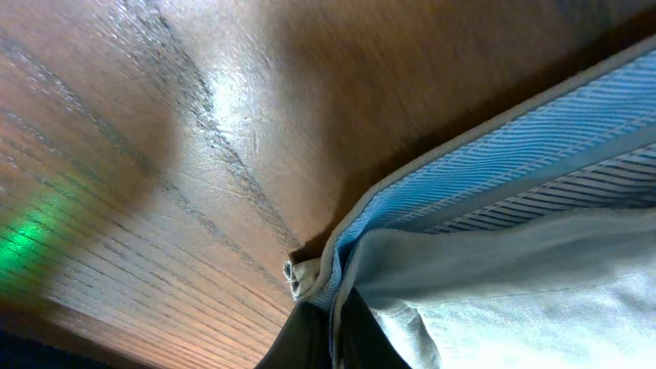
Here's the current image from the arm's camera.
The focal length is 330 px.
Between the point at (125,300) and the point at (476,272), the one lying at greater depth is the point at (125,300).
From the point at (112,211) to the point at (361,236) it is 5.9 centimeters.
In the real scene, the point at (476,272) and the point at (125,300) are separated by 11.0 centimeters, point to point.
The camera sees the point at (321,177) at a depth of 6.9 centimeters.
Given the point at (83,317) and the point at (107,252), the farther one from the lens is the point at (83,317).
From the lens, the point at (112,211) is about 7.8 centimeters away.
Relative to the camera, the point at (361,236) sits at a depth of 8.0 centimeters.
